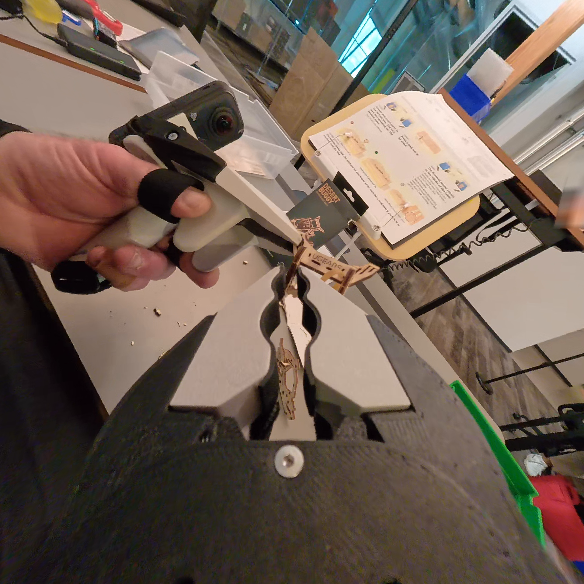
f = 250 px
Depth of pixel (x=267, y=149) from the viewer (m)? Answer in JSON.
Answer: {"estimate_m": 0.587}
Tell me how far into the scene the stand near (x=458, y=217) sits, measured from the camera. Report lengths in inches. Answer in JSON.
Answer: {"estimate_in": 18.6}
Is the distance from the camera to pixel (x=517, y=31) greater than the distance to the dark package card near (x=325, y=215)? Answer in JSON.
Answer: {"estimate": true}
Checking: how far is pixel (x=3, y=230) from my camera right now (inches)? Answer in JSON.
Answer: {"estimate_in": 5.6}
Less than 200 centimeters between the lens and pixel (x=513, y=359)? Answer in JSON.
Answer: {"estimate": false}
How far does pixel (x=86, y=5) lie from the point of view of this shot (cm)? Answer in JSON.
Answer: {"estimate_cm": 55.4}
